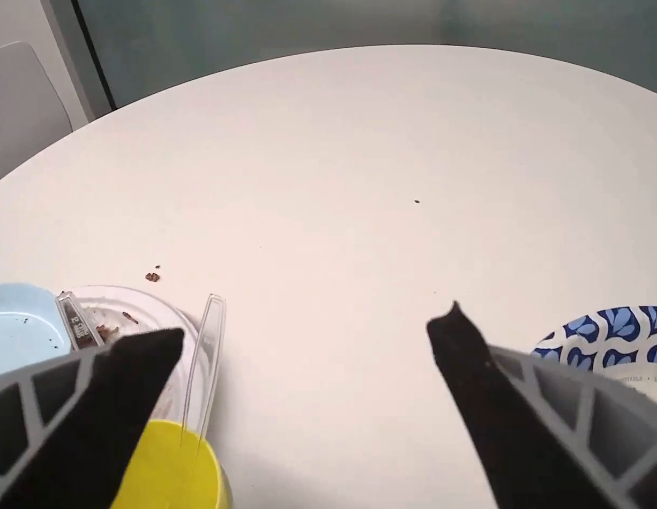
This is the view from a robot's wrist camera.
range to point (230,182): 56.4 cm
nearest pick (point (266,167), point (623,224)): point (623,224)
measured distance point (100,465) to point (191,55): 118.3 cm
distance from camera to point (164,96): 77.7 cm
